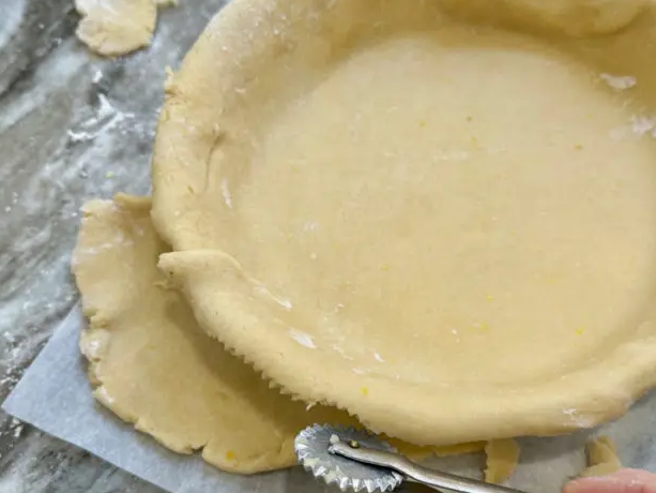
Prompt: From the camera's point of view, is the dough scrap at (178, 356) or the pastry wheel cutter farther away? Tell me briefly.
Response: Probably the dough scrap.

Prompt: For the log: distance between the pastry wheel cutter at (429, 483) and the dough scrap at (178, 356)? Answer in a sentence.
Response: I'd say 11.0 cm.

